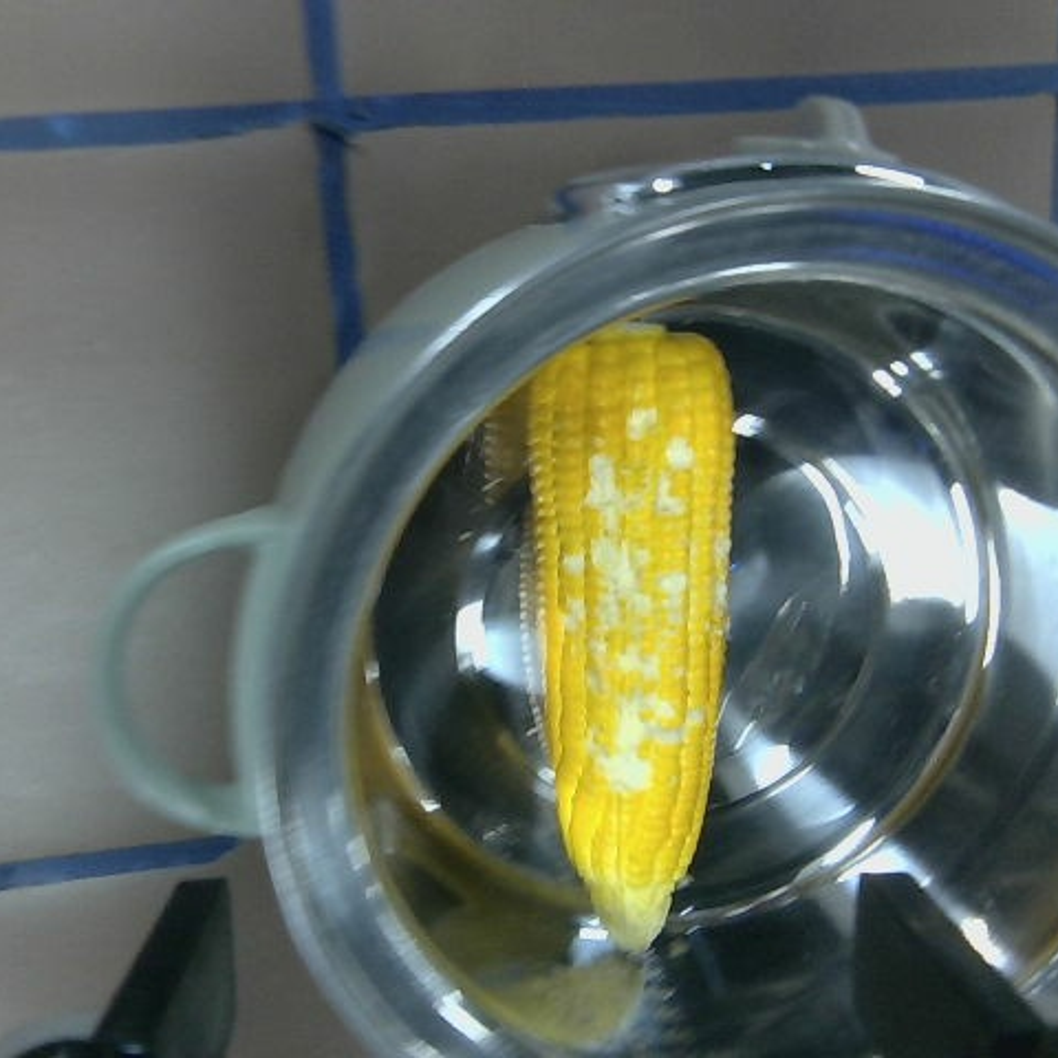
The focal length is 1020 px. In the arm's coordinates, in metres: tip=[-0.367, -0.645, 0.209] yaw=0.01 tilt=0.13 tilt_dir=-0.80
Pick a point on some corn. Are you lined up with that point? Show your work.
Corn: pixel (633, 406)
Where the gripper would land: (448, 618)
Offset right in the picture ≈ 0.046 m
Offset up in the picture ≈ 0.067 m
Picture right, in the arm's axes = (cos(yaw), sin(yaw)) = (cos(0.01), sin(0.01)) = (1.000, 0.010)
Picture up, in the arm's axes = (-sin(yaw), cos(yaw)) = (-0.010, 1.000)
Move = offset right × picture right + offset up × picture up = 0.046 × (1.000, 0.010) + 0.067 × (-0.010, 1.000) = (0.045, 0.067) m
New position = tip + move = (-0.367, -0.645) + (0.045, 0.067) = (-0.322, -0.578) m
Distance to move = √(0.045² + 0.067²) = 0.081 m
Lined up (within 0.02 m)? 0.081 ≥ 0.02, so no
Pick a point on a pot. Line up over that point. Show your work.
Pot: pixel (937, 721)
Where the gripper would land: (448, 618)
Offset right in the picture ≈ 0.165 m
Offset up in the picture ≈ -0.045 m
Picture right, in the arm's axes = (cos(yaw), sin(yaw)) = (cos(0.01), sin(0.01)) = (1.000, 0.010)
Picture up, in the arm's axes = (-sin(yaw), cos(yaw)) = (-0.010, 1.000)
Move = offset right × picture right + offset up × picture up = 0.165 × (1.000, 0.010) + (-0.045) × (-0.010, 1.000) = (0.165, -0.043) m
New position = tip + move = (-0.367, -0.645) + (0.165, -0.043) = (-0.202, -0.688) m
Distance to move = √(0.165² + (-0.043)²) = 0.171 m
Lined up already (within 0.02 m)? 0.171 ≥ 0.02, so no
